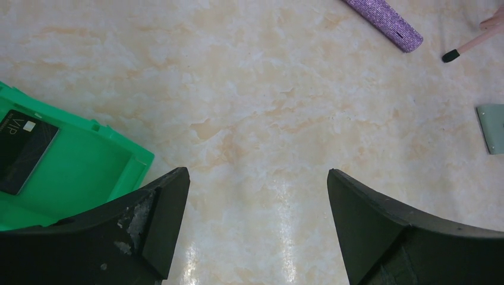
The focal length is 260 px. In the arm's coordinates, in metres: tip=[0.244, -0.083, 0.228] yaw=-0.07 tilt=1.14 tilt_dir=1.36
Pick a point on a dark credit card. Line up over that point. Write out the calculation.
Dark credit card: pixel (27, 133)
Where the gripper would land: (210, 194)
Error right in the picture: about -0.216 m
Error up in the picture: about 0.064 m
Picture right, in the arm's axes = (cos(yaw), sin(yaw)) = (cos(-0.07), sin(-0.07)) = (0.998, -0.070)
Picture up, in the arm's axes = (-sin(yaw), cos(yaw)) = (0.070, 0.998)
Move = error right * picture right + error up * picture up = -0.216 * (0.998, -0.070) + 0.064 * (0.070, 0.998) = (-0.211, 0.079) m
Goal = tip + move = (0.244, -0.083) + (-0.211, 0.079) = (0.033, -0.004) m
Length of the move = sqrt((-0.211)^2 + 0.079^2) = 0.225 m
Lined up already (within 0.02 m)? 0.225 >= 0.02, so no
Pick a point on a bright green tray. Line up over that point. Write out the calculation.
Bright green tray: pixel (91, 168)
Where the gripper would land: (210, 194)
Error right in the picture: about -0.146 m
Error up in the picture: about 0.028 m
Picture right, in the arm's axes = (cos(yaw), sin(yaw)) = (cos(-0.07), sin(-0.07)) = (0.998, -0.070)
Picture up, in the arm's axes = (-sin(yaw), cos(yaw)) = (0.070, 0.998)
Move = error right * picture right + error up * picture up = -0.146 * (0.998, -0.070) + 0.028 * (0.070, 0.998) = (-0.144, 0.038) m
Goal = tip + move = (0.244, -0.083) + (-0.144, 0.038) = (0.100, -0.045) m
Length of the move = sqrt((-0.144)^2 + 0.038^2) = 0.149 m
Lined up already (within 0.02 m)? 0.149 >= 0.02, so no
